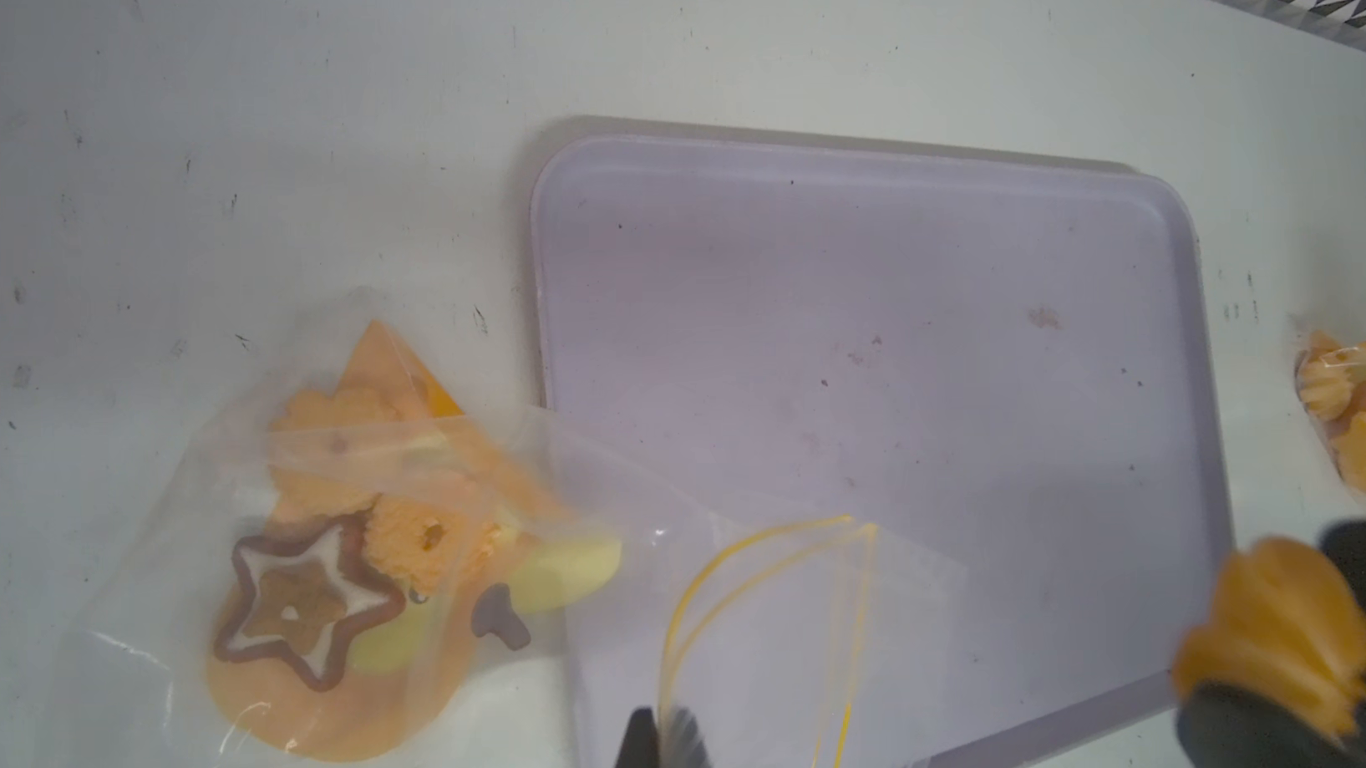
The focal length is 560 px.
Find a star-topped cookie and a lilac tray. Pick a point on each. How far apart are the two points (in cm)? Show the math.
Star-topped cookie: at (313, 593), depth ≈ 18.3 cm
Lilac tray: at (898, 339), depth ≈ 28.0 cm
Difference across the image ≈ 25.4 cm
Depth difference = 28.0 − 18.3 = 9.7 cm
Distance = √(difference across the image² + depth difference²) = √(25.4² + 9.7²) = 27.2 cm
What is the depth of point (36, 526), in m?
0.17
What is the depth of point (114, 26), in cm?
18.8
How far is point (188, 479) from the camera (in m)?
0.18
